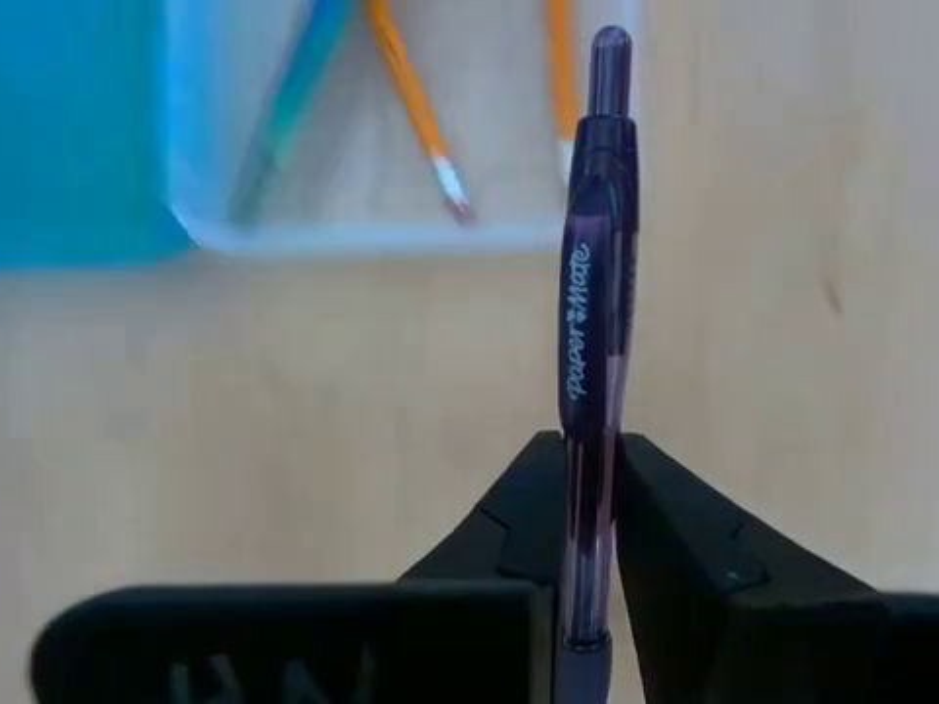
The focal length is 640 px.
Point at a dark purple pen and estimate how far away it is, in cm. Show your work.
Position in the image: (603, 212)
Edge pixels: (560, 362), (627, 367)
Span in the image = sqrt((627 - 560)**2 + (367 - 362)**2) = 67 px
True span ~ 1.0 cm
Depth = focal length * true span / span in the image = 640 * 1.0 / 67 = 9.6 cm
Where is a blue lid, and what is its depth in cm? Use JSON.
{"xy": [34, 155], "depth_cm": 21.2}
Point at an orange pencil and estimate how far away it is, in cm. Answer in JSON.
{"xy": [386, 32], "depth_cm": 20.7}
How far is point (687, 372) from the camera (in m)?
0.207
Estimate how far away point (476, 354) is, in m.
0.209
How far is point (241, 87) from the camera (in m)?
0.210
